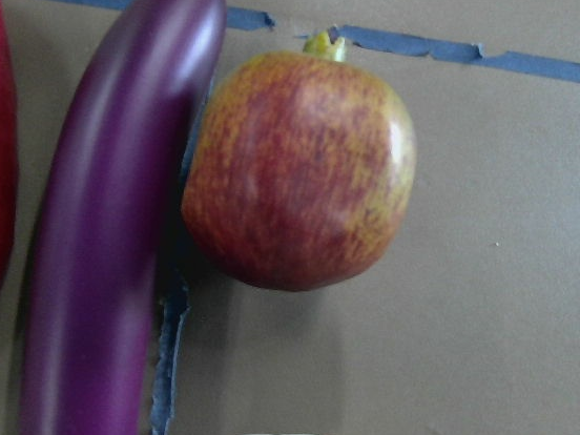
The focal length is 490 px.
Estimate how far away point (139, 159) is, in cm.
16.2
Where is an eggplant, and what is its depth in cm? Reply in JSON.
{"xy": [142, 89], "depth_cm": 16.5}
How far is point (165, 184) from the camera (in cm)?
16.8
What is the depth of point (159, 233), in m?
0.17
